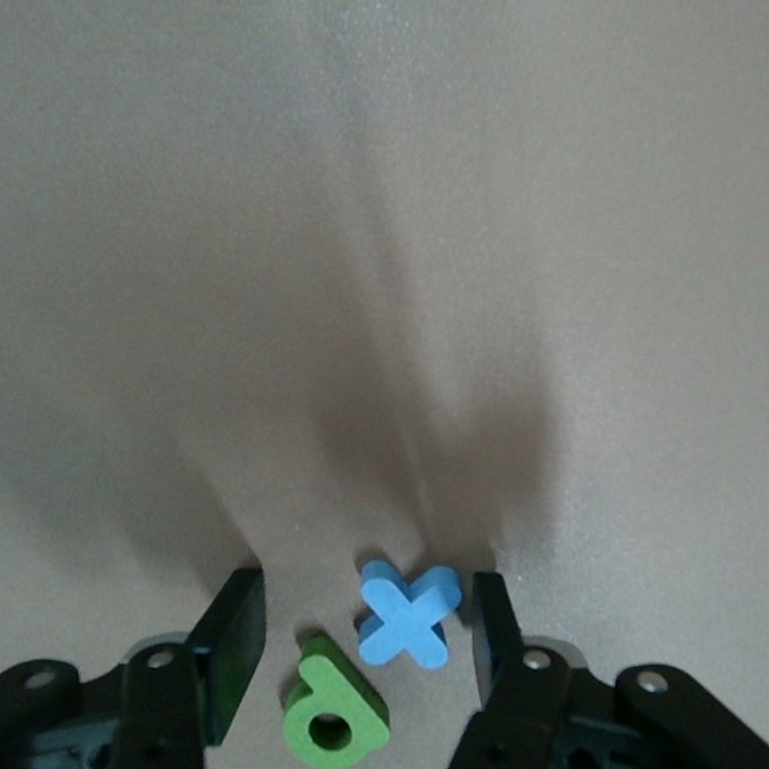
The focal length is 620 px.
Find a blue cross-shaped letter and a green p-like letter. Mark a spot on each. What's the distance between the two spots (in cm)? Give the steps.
Blue cross-shaped letter: at (407, 617), depth ~ 14.6 cm
Green p-like letter: at (335, 716), depth ~ 15.9 cm
Difference across the image ~ 3.6 cm
Depth difference = 15.9 - 14.6 = 1.3 cm
Distance = sqrt(difference across the image**2 + depth difference**2) = sqrt(3.6**2 + 1.3**2) = 3.8 cm
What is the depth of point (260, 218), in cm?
12.9
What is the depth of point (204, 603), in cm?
15.0
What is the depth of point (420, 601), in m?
0.14
